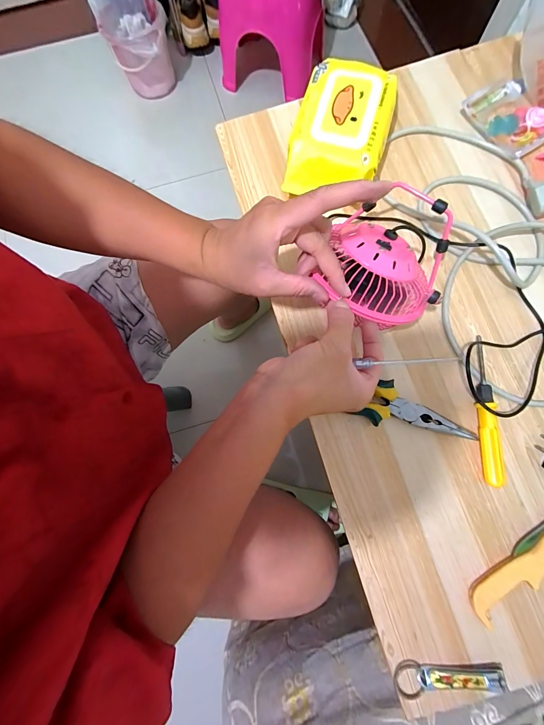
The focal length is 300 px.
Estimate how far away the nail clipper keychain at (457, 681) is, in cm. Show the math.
Edge pixels: (392, 679), (505, 679)
Actual size parallel to the image plane ≈ 10.1 cm
Apparent size = 505 - 392 = 113 px
Depth = focal length * actual size / apparent size = 300 * 10.1 / 113 = 26.8 cm
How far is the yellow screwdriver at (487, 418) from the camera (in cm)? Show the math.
Edge pixels: (477, 336), (495, 488)
Actual size parallel to the image plane ≈ 16.0 cm
Apparent size = sqrt((495 - 477)^2 + (488 - 336)^2) = 153 px
Depth = focal length * actual size / apparent size = 300 * 16.0 / 153 = 31.4 cm
